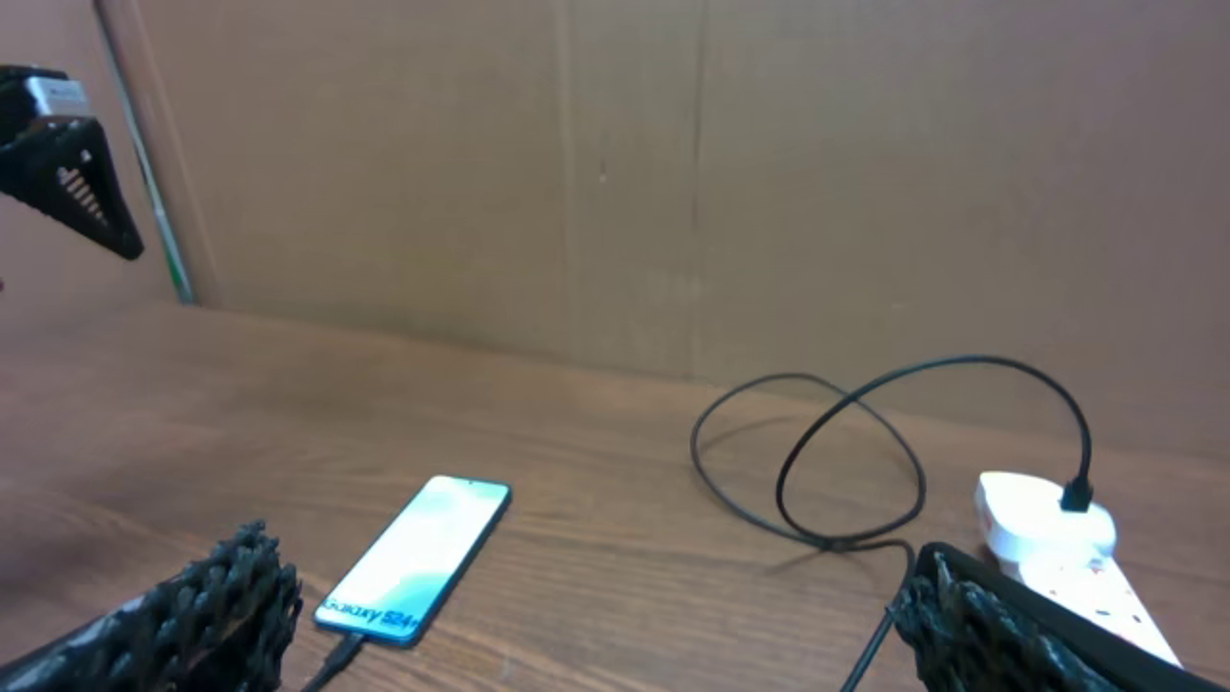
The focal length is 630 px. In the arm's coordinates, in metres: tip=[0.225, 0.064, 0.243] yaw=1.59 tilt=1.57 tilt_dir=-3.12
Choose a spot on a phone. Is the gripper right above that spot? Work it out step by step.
Phone: pixel (381, 604)
Spot straight below the gripper: below the picture
Gap right in the picture ≈ -0.153 m
Gap up in the picture ≈ 0.222 m
Picture right, in the arm's axes = (cos(yaw), sin(yaw)) = (cos(1.59), sin(1.59)) = (-0.019, 1.000)
Picture up, in the arm's axes = (-sin(yaw), cos(yaw)) = (-1.000, -0.019)
Move = gap right · picture right + gap up · picture up = -0.153 · (-0.019, 1.000) + 0.222 · (-1.000, -0.019) = (-0.219, -0.157) m
Goal = tip + move = (0.225, 0.064) + (-0.219, -0.157) = (0.006, -0.093) m
Length of the move = √((-0.219)² + (-0.157)²) = 0.269 m
Lined up (within 0.02 m)? 0.269 ≥ 0.02, so no
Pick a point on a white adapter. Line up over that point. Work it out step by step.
White adapter: pixel (1052, 544)
Spot straight below the gripper: below the picture
Gap right in the picture ≈ 0.273 m
Gap up in the picture ≈ 0.229 m
Picture right, in the arm's axes = (cos(yaw), sin(yaw)) = (cos(1.59), sin(1.59)) = (-0.019, 1.000)
Picture up, in the arm's axes = (-sin(yaw), cos(yaw)) = (-1.000, -0.019)
Move = gap right · picture right + gap up · picture up = 0.273 · (-0.019, 1.000) + 0.229 · (-1.000, -0.019) = (-0.234, 0.269) m
Goal = tip + move = (0.225, 0.064) + (-0.234, 0.269) = (-0.009, 0.333) m
Length of the move = √((-0.234)² + 0.269²) = 0.357 m
Already lined up (within 0.02 m)? 0.357 ≥ 0.02, so no
